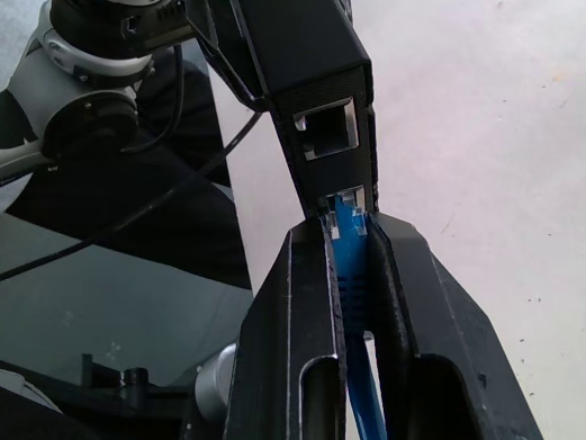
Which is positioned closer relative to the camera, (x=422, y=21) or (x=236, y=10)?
(x=236, y=10)

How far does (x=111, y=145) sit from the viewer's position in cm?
28.4

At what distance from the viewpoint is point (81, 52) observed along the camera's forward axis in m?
0.235

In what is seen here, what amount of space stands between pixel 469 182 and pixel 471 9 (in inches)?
5.05

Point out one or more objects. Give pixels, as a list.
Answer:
- blue Ethernet cable [351, 269]

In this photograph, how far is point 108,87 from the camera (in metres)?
0.257

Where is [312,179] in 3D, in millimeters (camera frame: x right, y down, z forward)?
(4, -9, 94)

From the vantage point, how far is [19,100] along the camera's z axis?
258 millimetres

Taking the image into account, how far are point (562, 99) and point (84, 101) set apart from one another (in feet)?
0.839

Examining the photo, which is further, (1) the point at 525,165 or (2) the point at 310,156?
(1) the point at 525,165

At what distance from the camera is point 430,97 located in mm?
267

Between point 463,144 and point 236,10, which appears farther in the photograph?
point 463,144

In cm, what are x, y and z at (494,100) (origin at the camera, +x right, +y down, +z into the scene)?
(11.2, -6.6, 23.8)

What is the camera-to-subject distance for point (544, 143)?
0.209 metres

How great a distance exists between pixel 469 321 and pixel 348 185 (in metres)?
0.039

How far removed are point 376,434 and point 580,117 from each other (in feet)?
0.634

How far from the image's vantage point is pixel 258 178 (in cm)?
30.6

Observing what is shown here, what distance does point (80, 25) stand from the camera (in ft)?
0.734
